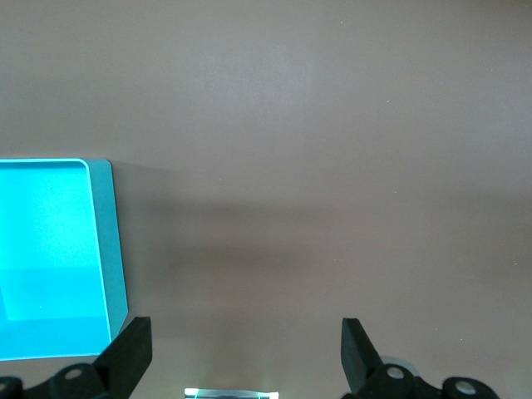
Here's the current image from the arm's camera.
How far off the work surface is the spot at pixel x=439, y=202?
0.0 centimetres

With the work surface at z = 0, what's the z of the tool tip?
43.1 centimetres

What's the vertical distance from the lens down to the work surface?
57.8 centimetres

